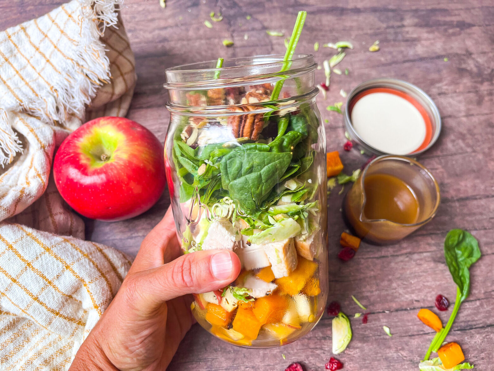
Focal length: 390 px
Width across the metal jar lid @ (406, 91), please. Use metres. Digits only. 0.085
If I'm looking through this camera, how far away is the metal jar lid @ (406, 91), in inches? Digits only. 14.2
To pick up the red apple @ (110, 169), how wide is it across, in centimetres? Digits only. 8.6
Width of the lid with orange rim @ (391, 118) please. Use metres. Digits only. 0.087
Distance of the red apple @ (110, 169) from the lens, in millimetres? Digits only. 291
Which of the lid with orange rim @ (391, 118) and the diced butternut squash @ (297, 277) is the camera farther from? lid with orange rim
